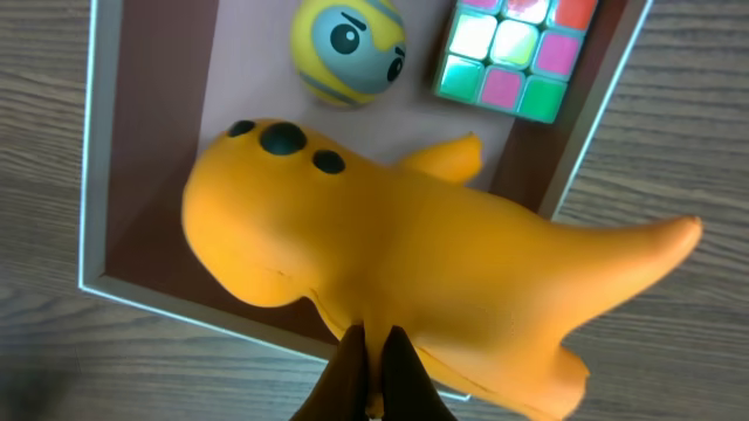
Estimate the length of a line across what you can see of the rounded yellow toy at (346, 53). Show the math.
True size: about 5.3 cm
Opposite edges: (293, 53), (405, 53)
Size in the image = 405 - 293 = 112 px
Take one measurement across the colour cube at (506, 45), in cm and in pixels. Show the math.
True size: about 5.5 cm
Opposite edges: (450, 31), (575, 63)
Size in the image = sqrt((575 - 450)^2 + (63 - 31)^2) = 129 px
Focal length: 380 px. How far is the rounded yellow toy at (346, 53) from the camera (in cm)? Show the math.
Depth = focal length * true size / size in the image = 380 * 5.3 / 112 = 18.0 cm
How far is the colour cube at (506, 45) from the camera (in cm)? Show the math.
Depth = focal length * true size / size in the image = 380 * 5.5 / 129 = 16.2 cm
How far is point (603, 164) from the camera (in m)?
0.23
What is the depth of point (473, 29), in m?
0.16
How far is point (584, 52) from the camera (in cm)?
15.7
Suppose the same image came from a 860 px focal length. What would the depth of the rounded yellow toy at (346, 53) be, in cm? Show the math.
Depth = focal length * true size / size in the image = 860 * 5.3 / 112 = 40.7 cm
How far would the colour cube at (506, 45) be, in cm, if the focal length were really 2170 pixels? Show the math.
Depth = focal length * true size / size in the image = 2170 * 5.5 / 129 = 92.5 cm
